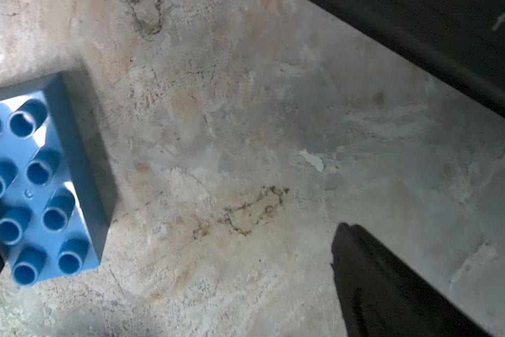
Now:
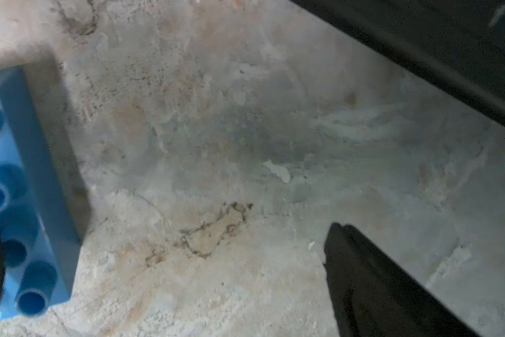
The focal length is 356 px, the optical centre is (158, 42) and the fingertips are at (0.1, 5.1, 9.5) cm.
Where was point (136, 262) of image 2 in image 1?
[185, 234]
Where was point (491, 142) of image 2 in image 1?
out of view
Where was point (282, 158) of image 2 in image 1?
[316, 148]
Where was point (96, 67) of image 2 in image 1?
[159, 61]
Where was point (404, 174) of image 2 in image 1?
[429, 170]
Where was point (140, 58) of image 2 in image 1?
[196, 55]
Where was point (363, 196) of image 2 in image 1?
[390, 188]
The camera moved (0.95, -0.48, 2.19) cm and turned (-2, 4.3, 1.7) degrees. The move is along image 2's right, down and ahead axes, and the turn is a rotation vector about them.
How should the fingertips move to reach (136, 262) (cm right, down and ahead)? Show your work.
In image 1: (185, 234)
Lens distortion: small
Without the rotation = (185, 234) rotated by (2, -4.3, -1.7) degrees = (163, 217)
Shift in y = 217 − 262 = -45 px
Pixels from centre = 217 − 42 = 175 px
Depth = (focal length × move down − pixels from centre × move ahead) / shift = (356 × (-0.48) − 175 × 2.19) / (-45) = (-170.88 − 383.25) / (-45) = -554.13 / (-45) = 12.3 cm
Right of the camera ≈ -0.8 cm
Down from the camera ≈ 7.1 cm
From the fingertips = (right, down, depth) − fingertips = (-0.8, 7.1, 12.3) − (0.1, 5.1, 9.5) = (-0.9, 2.0, 2.8) cm
If I closed now, would that point be between the fingertips? no
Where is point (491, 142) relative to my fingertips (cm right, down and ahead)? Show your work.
In image 1: out of view, so can't triangulate
Estimated depth ≈ 12.5 cm
Right of the camera ≈ 11.7 cm
Down from the camera ≈ 3.3 cm
From the fingertips = (right, down, depth) − fingertips = (11.7, 3.3, 12.5) − (0.1, 5.1, 9.5) = (11.6, -1.8, 3.0) cm
If I closed now, would that point be between the fingertips? no
